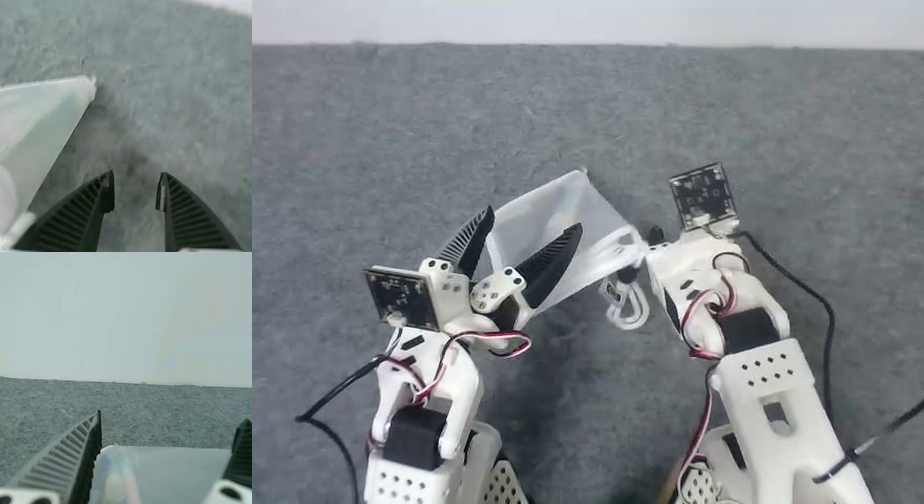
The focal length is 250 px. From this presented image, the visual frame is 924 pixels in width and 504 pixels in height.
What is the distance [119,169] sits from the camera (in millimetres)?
226

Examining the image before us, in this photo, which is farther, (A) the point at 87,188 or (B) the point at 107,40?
(B) the point at 107,40

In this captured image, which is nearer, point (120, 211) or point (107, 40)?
point (120, 211)

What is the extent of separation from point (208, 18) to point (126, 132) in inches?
7.95

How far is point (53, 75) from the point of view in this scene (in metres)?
0.275

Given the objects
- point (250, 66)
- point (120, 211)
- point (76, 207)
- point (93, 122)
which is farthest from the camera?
point (250, 66)

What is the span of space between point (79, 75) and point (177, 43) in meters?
0.126

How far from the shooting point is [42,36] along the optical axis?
0.305 metres

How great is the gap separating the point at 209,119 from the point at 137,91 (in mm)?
80

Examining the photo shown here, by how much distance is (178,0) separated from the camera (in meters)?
0.349

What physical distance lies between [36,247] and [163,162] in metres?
0.164

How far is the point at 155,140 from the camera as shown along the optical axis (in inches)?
9.48

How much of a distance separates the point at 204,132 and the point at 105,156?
0.099m

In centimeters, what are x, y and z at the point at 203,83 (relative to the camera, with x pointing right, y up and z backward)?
(8.5, 4.7, -27.6)

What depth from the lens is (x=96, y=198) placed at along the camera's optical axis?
0.108m

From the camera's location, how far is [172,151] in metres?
0.236

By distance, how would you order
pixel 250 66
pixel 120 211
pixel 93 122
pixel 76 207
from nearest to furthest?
pixel 76 207 < pixel 120 211 < pixel 93 122 < pixel 250 66

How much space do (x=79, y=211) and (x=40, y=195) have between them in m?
0.132

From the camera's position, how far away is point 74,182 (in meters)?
0.219

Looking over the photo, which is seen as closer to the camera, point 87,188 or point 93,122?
point 87,188

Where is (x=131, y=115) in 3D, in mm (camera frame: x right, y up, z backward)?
(6, 10, -253)

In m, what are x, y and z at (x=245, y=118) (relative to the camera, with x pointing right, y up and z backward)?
(0.122, 0.008, -0.255)

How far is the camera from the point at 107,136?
241mm
